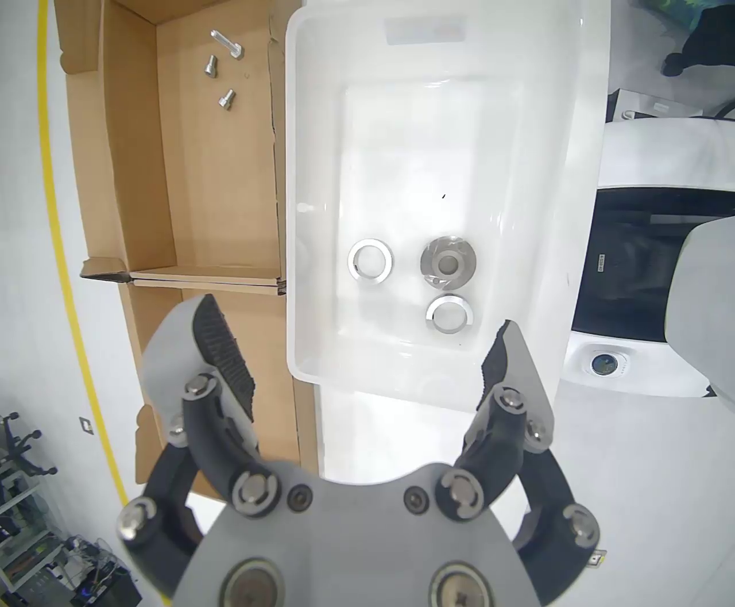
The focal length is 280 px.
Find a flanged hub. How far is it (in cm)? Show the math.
Pixel: (448, 263)
Opposite edges: (420, 263), (476, 263)
Apparent size = 476 − 420 = 56 px
Physical size ≈ 5.6 cm
Depth = focal length × physical size / apparent size = 280 × 5.6 / 56 = 28.0 cm
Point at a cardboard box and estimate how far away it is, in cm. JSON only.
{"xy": [116, 173], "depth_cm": 30.1}
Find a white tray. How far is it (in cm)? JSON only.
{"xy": [300, 173], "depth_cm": 22.5}
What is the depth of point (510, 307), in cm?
28.6
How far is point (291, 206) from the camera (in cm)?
22.4
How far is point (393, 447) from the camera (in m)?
0.365
